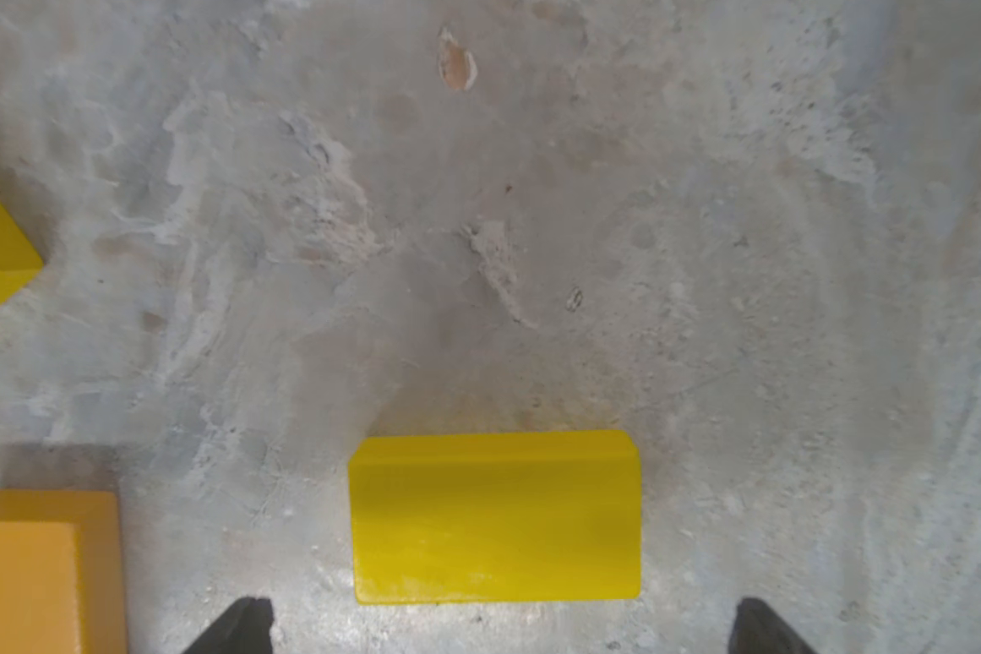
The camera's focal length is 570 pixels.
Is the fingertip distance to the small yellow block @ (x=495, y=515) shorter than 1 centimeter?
No.

